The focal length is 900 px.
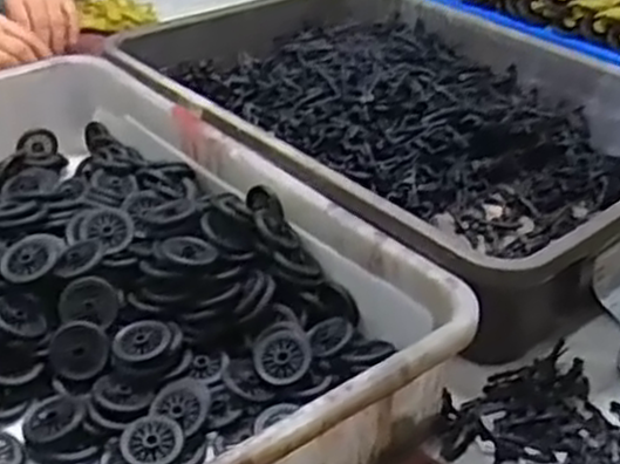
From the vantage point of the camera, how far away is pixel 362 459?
0.528m

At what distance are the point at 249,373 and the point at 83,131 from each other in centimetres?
37.8

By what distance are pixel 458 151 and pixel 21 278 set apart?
40.5cm

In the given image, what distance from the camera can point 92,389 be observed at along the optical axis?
0.581 metres

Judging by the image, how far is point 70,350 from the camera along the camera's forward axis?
1.943 feet

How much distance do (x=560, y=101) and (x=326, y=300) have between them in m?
0.382

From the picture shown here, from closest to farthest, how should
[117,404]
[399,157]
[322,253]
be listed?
[117,404] < [322,253] < [399,157]

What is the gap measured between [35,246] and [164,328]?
4.26 inches

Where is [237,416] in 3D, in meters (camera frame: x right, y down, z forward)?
(-0.046, 0.118, 0.580)

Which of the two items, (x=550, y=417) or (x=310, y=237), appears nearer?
(x=550, y=417)

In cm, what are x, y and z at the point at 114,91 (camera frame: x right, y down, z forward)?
(-17.3, -12.4, 81.2)

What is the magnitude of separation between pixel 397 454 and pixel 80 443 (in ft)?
0.637

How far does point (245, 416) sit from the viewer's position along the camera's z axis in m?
0.580

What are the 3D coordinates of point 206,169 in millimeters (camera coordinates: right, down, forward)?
(-83, -51, 736)

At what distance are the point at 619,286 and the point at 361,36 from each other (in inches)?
16.24

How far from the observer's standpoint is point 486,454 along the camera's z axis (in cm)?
56.7

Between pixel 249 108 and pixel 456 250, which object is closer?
pixel 456 250

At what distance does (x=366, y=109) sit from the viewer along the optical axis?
814 mm

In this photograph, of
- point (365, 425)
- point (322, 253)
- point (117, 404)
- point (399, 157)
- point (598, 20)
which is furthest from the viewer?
point (598, 20)

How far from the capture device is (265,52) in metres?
0.973

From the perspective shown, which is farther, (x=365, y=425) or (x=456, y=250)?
(x=456, y=250)

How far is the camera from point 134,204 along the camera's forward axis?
0.671m

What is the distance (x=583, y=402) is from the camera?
1.953 ft
